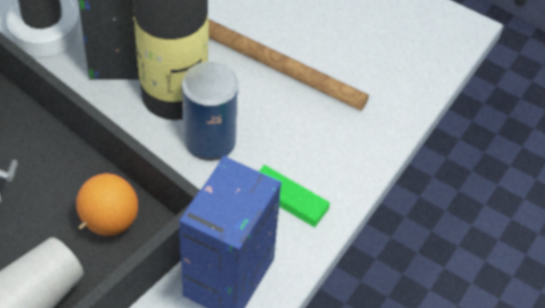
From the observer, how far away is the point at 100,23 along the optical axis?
4.287 ft

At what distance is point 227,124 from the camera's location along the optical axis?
4.187 feet

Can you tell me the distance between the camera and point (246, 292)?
118.5 centimetres

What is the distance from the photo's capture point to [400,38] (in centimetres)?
146.3

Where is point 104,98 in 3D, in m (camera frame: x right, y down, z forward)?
(-0.218, -0.073, 1.380)

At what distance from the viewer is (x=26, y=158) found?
51.83 inches

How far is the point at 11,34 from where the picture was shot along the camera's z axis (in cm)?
140.4

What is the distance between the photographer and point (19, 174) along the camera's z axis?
51.27 inches

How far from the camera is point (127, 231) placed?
1262 mm

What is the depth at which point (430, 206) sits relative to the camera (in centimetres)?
220.3
